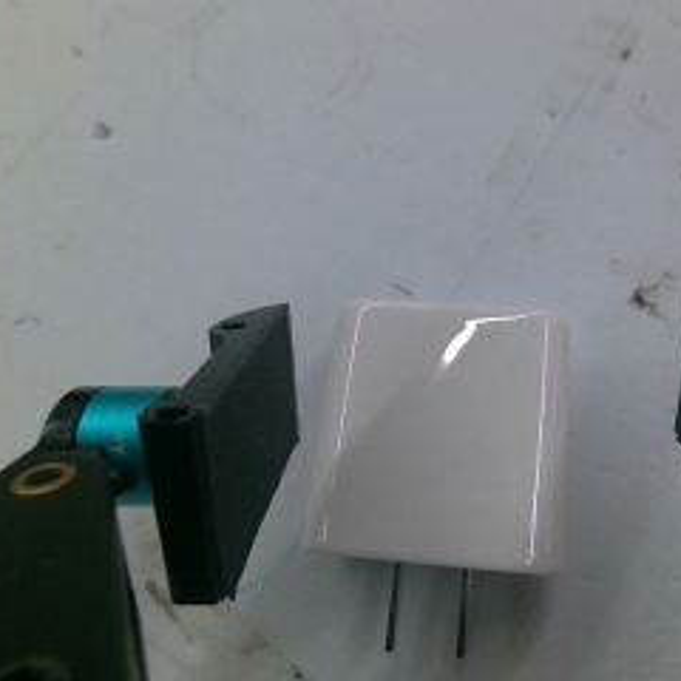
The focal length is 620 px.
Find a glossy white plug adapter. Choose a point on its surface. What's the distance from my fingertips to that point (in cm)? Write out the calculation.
Where the fingertips would meet: pixel (487, 381), depth ≈ 11.4 cm
Glossy white plug adapter: pixel (444, 432), depth ≈ 11.2 cm
Forward = object depth - fingertip depth = 11.2 - 11.4 = -0.2 cm
Right of the fingertips ≈ -0.8 cm
Down from the fingertips ≈ 0.9 cm
Straight-line distance = √(forward² + right² + down²) = √((-0.2)² + (-0.8)² + 0.9²) = 1.2 cm
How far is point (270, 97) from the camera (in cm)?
17.6
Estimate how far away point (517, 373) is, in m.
0.115
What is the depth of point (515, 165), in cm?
16.3
